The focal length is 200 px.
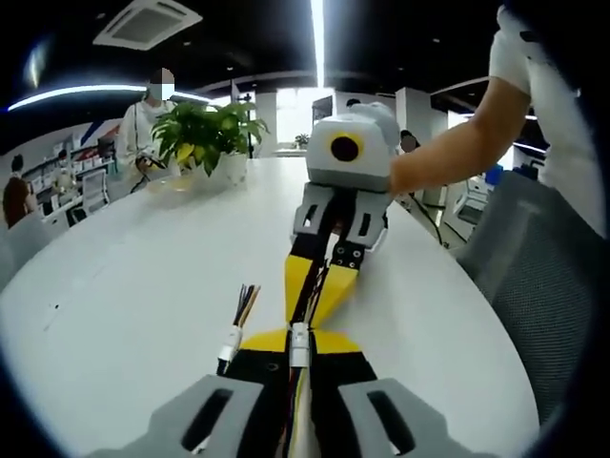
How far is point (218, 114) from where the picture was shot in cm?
47.1

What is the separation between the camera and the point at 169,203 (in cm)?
52.2

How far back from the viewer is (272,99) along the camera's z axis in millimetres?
4559

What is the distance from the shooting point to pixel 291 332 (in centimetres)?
11.8

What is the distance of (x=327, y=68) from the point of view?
3319mm

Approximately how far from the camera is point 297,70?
357.2cm

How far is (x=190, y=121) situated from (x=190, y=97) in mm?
5813

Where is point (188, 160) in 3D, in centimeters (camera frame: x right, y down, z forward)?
(-33.8, -23.0, 49.8)

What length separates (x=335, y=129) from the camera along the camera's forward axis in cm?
14.7

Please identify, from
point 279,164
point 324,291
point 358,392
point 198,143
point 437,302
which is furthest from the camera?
point 279,164

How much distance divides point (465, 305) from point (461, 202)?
5.386 feet

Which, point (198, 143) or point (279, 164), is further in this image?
point (279, 164)

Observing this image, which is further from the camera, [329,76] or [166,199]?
[329,76]

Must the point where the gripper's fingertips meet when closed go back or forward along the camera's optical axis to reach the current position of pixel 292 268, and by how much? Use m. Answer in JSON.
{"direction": "forward", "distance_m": 0.023}

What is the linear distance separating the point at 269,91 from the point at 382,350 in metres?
6.073

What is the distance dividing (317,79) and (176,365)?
217.80 inches

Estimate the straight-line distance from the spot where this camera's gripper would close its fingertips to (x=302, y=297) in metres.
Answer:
0.016

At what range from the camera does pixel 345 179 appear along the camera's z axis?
0.581 ft

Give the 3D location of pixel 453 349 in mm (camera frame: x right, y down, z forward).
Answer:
(133, 98, 119)

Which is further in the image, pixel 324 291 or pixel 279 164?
pixel 279 164

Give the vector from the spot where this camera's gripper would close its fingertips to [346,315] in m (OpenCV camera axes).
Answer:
(0.043, 0.020, 0.048)

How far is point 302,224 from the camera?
170 millimetres

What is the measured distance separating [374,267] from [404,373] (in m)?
0.143

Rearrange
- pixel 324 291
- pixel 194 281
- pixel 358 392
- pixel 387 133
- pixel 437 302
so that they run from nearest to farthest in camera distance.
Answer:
1. pixel 358 392
2. pixel 324 291
3. pixel 387 133
4. pixel 437 302
5. pixel 194 281

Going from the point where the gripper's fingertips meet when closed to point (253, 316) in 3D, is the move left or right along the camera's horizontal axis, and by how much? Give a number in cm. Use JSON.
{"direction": "left", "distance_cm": 4.2}

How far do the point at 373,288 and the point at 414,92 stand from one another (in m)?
5.498

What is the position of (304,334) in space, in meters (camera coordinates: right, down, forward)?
(0.002, 0.061, 0.118)
